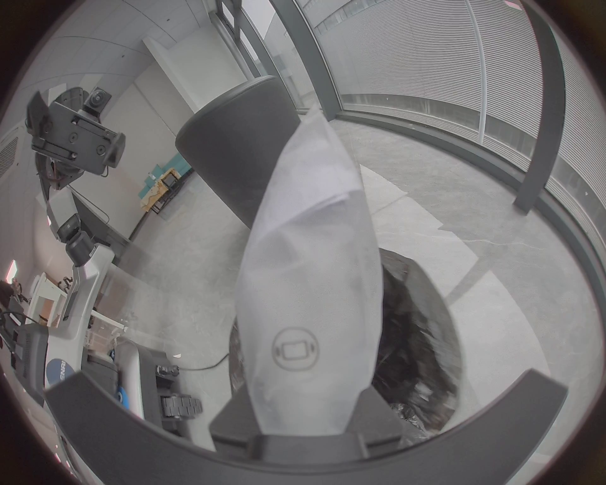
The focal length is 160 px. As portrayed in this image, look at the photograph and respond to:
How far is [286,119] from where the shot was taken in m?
0.297

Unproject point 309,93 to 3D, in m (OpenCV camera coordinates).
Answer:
(0.066, -1.544, 1.328)

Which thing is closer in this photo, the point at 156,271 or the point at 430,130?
the point at 430,130

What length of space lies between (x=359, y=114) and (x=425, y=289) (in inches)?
47.50

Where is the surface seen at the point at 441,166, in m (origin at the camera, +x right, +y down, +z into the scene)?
(0.485, -0.266, 0.436)

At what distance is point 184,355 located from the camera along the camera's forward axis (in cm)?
44.2

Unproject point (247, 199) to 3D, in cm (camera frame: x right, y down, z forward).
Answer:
(-13.1, -10.3, 37.1)

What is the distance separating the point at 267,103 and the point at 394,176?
467 millimetres

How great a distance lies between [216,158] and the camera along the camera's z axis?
11.29 inches

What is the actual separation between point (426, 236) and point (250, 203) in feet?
1.451

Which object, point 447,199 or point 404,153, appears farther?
point 404,153

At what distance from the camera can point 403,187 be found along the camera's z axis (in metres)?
0.462

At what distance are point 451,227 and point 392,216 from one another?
16.2 centimetres

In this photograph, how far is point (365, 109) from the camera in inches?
32.77

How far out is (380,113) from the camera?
2.417ft

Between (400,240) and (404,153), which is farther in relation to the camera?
(404,153)

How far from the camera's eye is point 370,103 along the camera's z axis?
0.755 m

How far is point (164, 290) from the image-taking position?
770mm

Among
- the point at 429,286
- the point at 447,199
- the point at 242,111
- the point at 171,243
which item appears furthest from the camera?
the point at 171,243

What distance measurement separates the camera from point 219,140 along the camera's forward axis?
9.91 inches

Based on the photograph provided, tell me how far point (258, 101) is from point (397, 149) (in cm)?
61.3

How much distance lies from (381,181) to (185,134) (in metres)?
0.581

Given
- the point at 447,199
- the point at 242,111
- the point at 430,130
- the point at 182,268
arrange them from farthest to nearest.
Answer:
1. the point at 182,268
2. the point at 430,130
3. the point at 447,199
4. the point at 242,111
